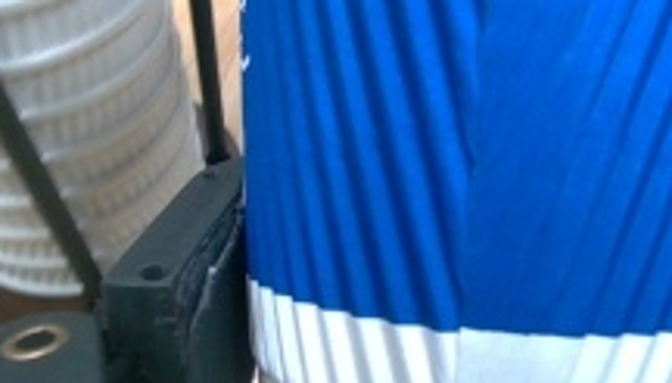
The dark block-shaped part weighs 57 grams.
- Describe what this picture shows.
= A close-up of a large blue ridged object with a white lower band, next to a dark block-shaped part, with a white ribbed object behind on the left.
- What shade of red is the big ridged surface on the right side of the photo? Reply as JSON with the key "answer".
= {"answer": "It isn't red; the big ridged surface is bright blue."}
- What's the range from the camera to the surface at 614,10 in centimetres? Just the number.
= 5.2
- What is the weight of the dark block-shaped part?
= 57 grams
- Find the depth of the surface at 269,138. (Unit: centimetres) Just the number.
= 6.7
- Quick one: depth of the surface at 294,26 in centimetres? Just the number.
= 6.2
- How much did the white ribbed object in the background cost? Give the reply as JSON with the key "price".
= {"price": "can't tell from the photo"}
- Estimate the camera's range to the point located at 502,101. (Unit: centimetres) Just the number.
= 5.5
